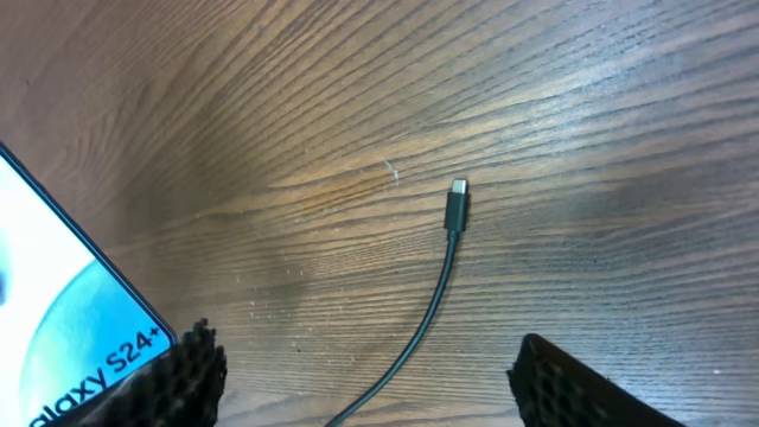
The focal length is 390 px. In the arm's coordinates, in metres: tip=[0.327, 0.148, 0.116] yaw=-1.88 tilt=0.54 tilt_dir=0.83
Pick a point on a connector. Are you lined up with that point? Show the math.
Connector: at (457, 206)
Going straight down, the gripper lands at: (492, 235)
Error right in the image ≈ -0.017 m
Error up in the image ≈ 0.014 m
Image right, in the arm's axes = (cos(yaw), sin(yaw)) = (cos(-1.88), sin(-1.88)) = (-0.304, -0.953)
Image up, in the arm's axes = (-sin(yaw), cos(yaw)) = (0.953, -0.304)
Move = error right * image right + error up * image up = -0.017 * (-0.304, -0.953) + 0.014 * (0.953, -0.304) = (0.019, 0.012) m
New position = tip + move = (0.327, 0.148) + (0.019, 0.012) = (0.346, 0.160) m
Length of the move = sqrt(0.019^2 + 0.012^2) = 0.022 m
Lined up (within 0.02 m)? 0.022 >= 0.02, so no
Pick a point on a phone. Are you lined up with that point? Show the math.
Phone: at (85, 332)
Going straight down, the gripper lands at: (492, 235)
Error right in the image ≈ -0.150 m
Error up in the image ≈ -0.036 m
Image right, in the arm's axes = (cos(yaw), sin(yaw)) = (cos(-1.88), sin(-1.88)) = (-0.304, -0.953)
Image up, in the arm's axes = (-sin(yaw), cos(yaw)) = (0.953, -0.304)
Move = error right * image right + error up * image up = -0.150 * (-0.304, -0.953) + (-0.036) * (0.953, -0.304) = (0.011, 0.154) m
New position = tip + move = (0.327, 0.148) + (0.011, 0.154) = (0.338, 0.302) m
Length of the move = sqrt(0.011^2 + 0.154^2) = 0.154 m
Lined up (within 0.02 m)? 0.154 >= 0.02, so no
